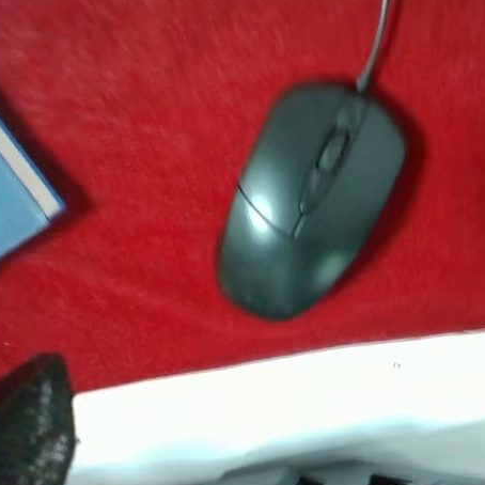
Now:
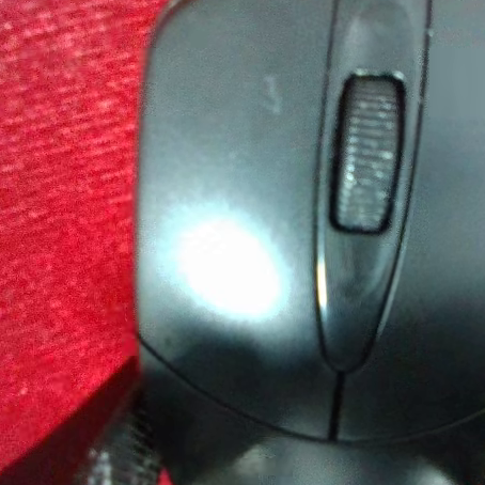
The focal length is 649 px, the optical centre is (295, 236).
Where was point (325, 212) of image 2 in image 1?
[313, 161]
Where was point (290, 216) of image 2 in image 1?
[301, 161]
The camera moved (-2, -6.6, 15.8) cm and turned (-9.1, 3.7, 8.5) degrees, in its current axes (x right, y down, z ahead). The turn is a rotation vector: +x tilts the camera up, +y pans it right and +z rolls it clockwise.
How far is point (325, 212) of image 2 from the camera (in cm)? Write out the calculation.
Same point in image 1: (313, 161)
Lens distortion: small
Corrected for the turn = (313, 161) rotated by (9.1, -3.7, -8.5) degrees = (252, 55)
Disparity in y = 55 - 212 = -157 px
Pixels from centre = 55 - 236 = -181 px
Depth = (focal length * move down - pixels from centre * move ahead) / disparity = (649 * (-6.6) - (-181) * 15.8) / (-157) = (-4283.4 - (-2859.8)) / (-157) = -1423.6 / (-157) = 9.1 cm
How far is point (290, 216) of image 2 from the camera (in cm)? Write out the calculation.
Same point in image 1: (301, 161)
Lens distortion: small
Corrected for the turn = (301, 161) rotated by (9.1, -3.7, -8.5) degrees = (239, 57)
Disparity in y = 57 - 216 = -159 px
Pixels from centre = 57 - 236 = -179 px
Depth = (focal length * move down - pixels from centre * move ahead) / disparity = (649 * (-6.6) - (-179) * 15.8) / (-159) = (-4283.4 - (-2828.2)) / (-159) = -1455.2 / (-159) = 9.2 cm
